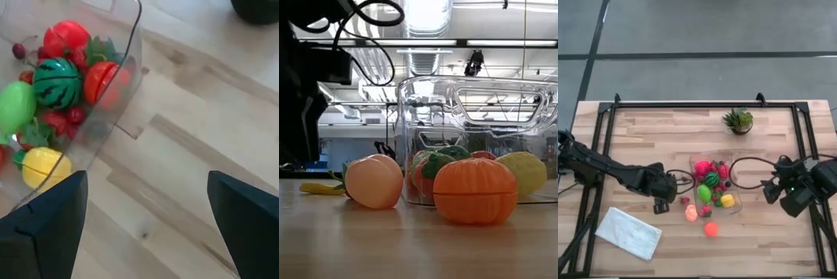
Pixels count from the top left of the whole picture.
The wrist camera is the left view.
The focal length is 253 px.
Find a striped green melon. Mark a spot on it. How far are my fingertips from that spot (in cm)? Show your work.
Where the fingertips would meet: pixel (155, 182), depth ≈ 10.9 cm
Striped green melon: pixel (57, 82), depth ≈ 28.4 cm
Ahead = object depth - fingertip depth = 28.4 - 10.9 = 17.5 cm
Right of the fingertips ≈ -9.3 cm
Down from the fingertips ≈ -8.3 cm
Distance = sqrt(ahead^2 + right^2 + down^2) = sqrt(17.5^2 + (-9.3)^2 + (-8.3)^2) = 21.5 cm
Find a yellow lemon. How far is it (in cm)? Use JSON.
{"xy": [43, 166], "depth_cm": 26.2}
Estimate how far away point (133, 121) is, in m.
0.313
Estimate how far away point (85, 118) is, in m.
0.311
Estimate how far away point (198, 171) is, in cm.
28.1
